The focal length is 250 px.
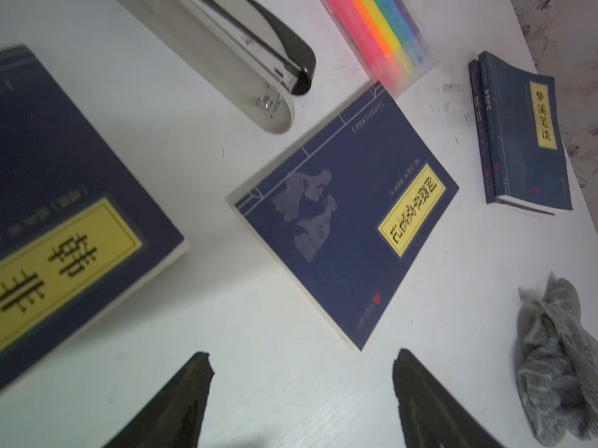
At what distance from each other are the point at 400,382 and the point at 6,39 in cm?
24.9

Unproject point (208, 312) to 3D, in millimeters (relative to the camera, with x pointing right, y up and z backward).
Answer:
(-55, -51, -156)

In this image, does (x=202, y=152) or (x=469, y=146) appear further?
(x=469, y=146)

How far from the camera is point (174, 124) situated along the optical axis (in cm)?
16.6

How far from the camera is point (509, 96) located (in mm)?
325

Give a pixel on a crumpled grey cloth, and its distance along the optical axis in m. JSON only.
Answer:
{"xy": [560, 364], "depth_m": 0.247}

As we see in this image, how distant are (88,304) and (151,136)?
9.7 cm

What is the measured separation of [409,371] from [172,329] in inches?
4.99

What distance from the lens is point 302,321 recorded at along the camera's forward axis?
18.1 centimetres

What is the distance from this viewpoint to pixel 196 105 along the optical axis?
174 mm

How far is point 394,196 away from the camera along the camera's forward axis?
22.4 cm

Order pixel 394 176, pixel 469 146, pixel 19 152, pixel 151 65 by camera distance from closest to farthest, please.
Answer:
pixel 19 152 → pixel 151 65 → pixel 394 176 → pixel 469 146

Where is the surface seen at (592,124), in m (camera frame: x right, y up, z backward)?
(0.539, 0.172, -0.444)

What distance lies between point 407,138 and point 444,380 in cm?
21.3

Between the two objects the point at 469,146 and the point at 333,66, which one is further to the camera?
the point at 469,146

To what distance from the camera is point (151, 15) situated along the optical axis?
0.165m

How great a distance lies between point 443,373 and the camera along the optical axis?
0.735 ft

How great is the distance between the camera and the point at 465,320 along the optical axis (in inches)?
9.73
